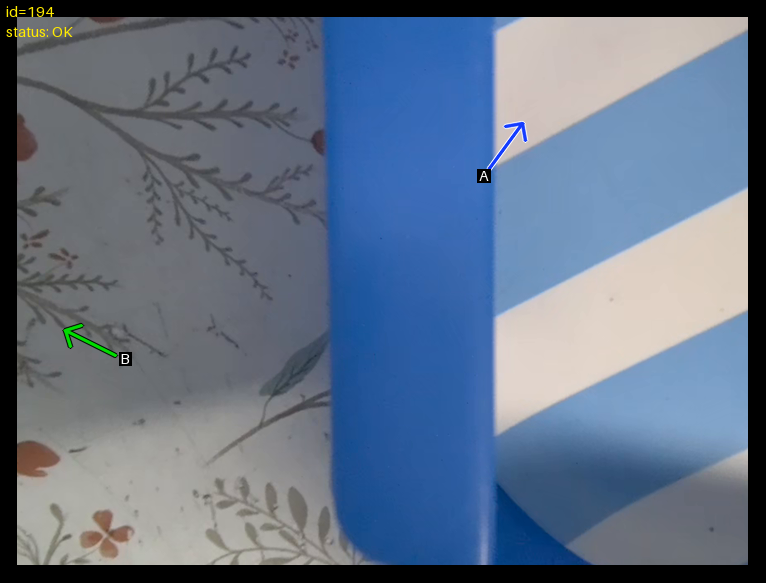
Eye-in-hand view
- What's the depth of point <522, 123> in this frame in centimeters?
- The camera depth at point <522, 123> is 14.6 cm.
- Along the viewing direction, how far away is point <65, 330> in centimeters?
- The picture puts point <65, 330> at a depth of 15.5 cm.
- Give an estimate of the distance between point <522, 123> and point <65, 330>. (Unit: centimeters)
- Measured in 3D, the distance from point <522, 123> to point <65, 330> is 12.8 cm.
